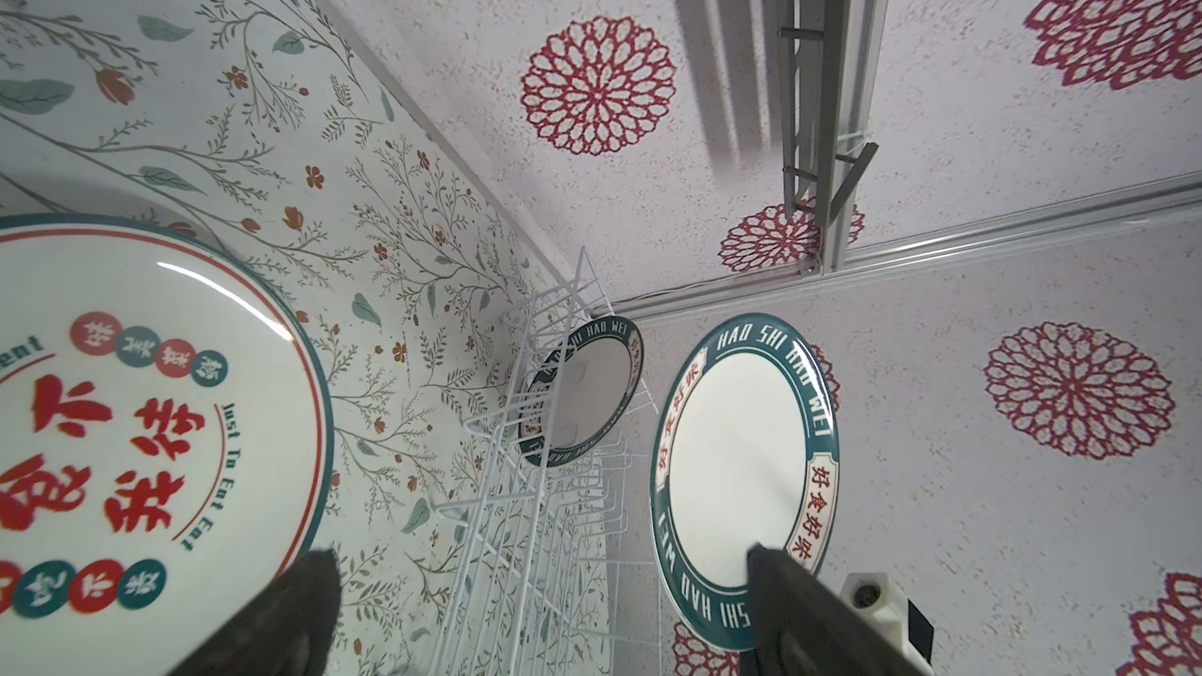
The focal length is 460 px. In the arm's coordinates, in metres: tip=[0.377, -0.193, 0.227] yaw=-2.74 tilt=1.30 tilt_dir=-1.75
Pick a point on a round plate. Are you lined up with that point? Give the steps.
Round plate: at (745, 457)
Going straight down, the gripper lands at: (40, 575)
Offset right in the picture ≈ 0.223 m
Offset up in the picture ≈ 0.057 m
Picture right, in the arm's axes = (cos(yaw), sin(yaw)) = (cos(-2.74), sin(-2.74)) = (-0.920, -0.391)
Picture up, in the arm's axes = (-sin(yaw), cos(yaw)) = (0.391, -0.920)
Move = offset right × picture right + offset up × picture up = 0.223 × (-0.920, -0.391) + 0.057 × (0.391, -0.920) = (-0.183, -0.140) m
New position = tip + move = (0.377, -0.193) + (-0.183, -0.140) = (0.194, -0.333) m
Distance to move = √((-0.183)² + (-0.140)²) = 0.230 m
Lined up (within 0.02 m)? 0.230 ≥ 0.02, so no
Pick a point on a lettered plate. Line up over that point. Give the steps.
Lettered plate: at (599, 374)
Going straight down, the gripper lands at: (40, 575)
Offset right in the picture ≈ 0.361 m
Offset up in the picture ≈ 0.176 m
Picture right, in the arm's axes = (cos(yaw), sin(yaw)) = (cos(-2.74), sin(-2.74)) = (-0.920, -0.391)
Picture up, in the arm's axes = (-sin(yaw), cos(yaw)) = (0.391, -0.920)
Move = offset right × picture right + offset up × picture up = 0.361 × (-0.920, -0.391) + 0.176 × (0.391, -0.920) = (-0.263, -0.303) m
New position = tip + move = (0.377, -0.193) + (-0.263, -0.303) = (0.114, -0.496) m
Distance to move = √((-0.263)² + (-0.303)²) = 0.401 m
Lined up already (within 0.02 m)? 0.401 ≥ 0.02, so no
